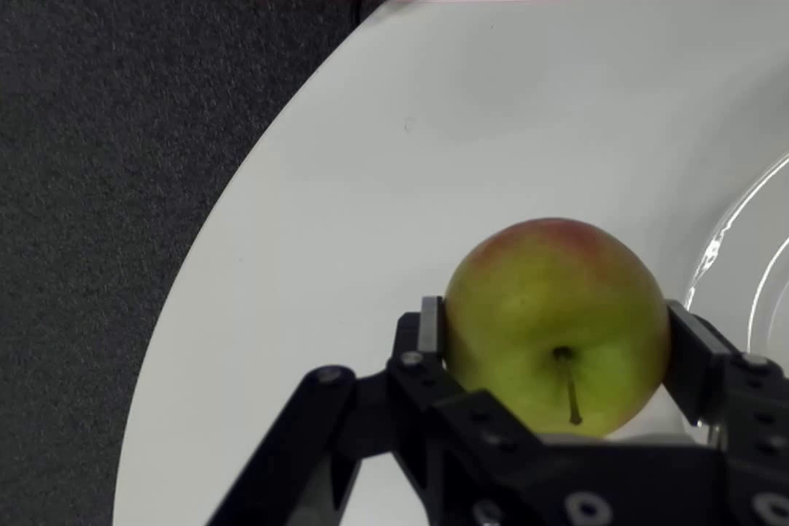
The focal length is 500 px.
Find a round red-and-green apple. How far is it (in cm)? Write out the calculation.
Pixel: (557, 316)
Endpoints: (461, 263), (657, 387)
Apparent span = √((657 - 461)² + (387 - 263)²) = 232 px
True span ≈ 6.7 cm
Depth = focal length · true span / apparent span = 500 · 6.7 / 232 = 14.4 cm
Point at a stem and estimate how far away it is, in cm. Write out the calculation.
Pixel: (563, 353)
Endpoints: (562, 347), (573, 424)
Apparent span = √((573 - 562)² + (424 - 347)²) = 78 px
True span ≈ 2.1 cm
Depth = focal length · true span / apparent span = 500 · 2.1 / 78 = 13.5 cm
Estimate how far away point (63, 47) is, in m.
1.19
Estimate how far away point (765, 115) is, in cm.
24.0
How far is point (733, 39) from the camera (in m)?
0.24
